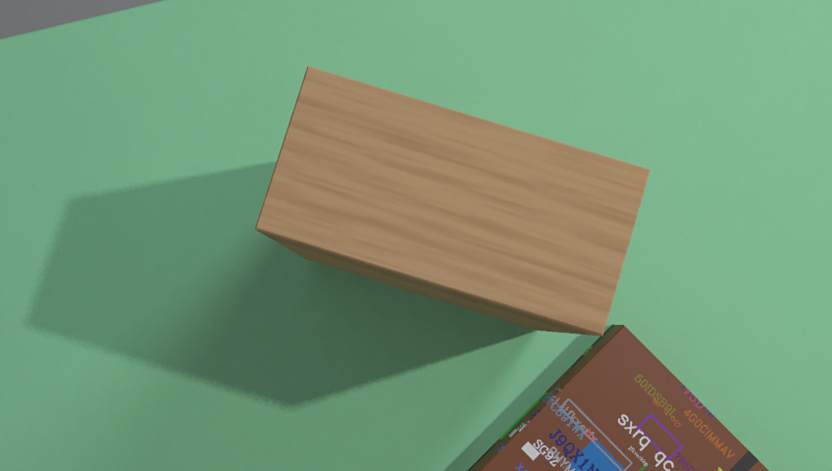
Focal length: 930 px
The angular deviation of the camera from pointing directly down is 5 deg.
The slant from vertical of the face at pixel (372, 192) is 90 deg.
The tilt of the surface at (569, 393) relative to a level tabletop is 0 deg.
